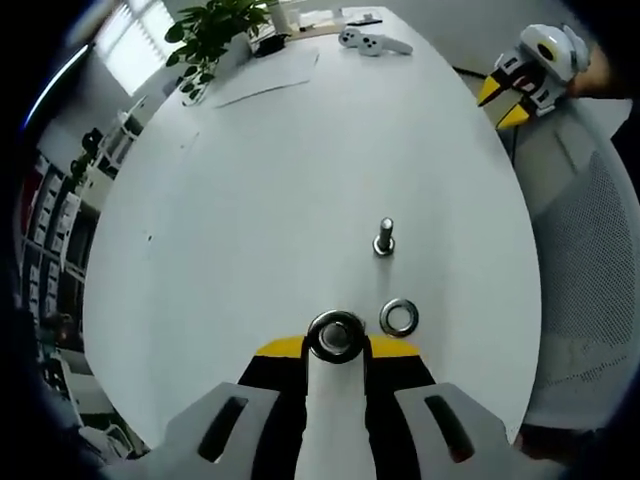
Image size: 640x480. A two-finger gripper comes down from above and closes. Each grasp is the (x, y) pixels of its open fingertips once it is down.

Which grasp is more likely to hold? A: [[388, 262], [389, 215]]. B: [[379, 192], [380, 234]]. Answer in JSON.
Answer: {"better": "A", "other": "finger_hits_object"}

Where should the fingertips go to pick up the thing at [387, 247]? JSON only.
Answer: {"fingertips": [[367, 234], [403, 240]]}

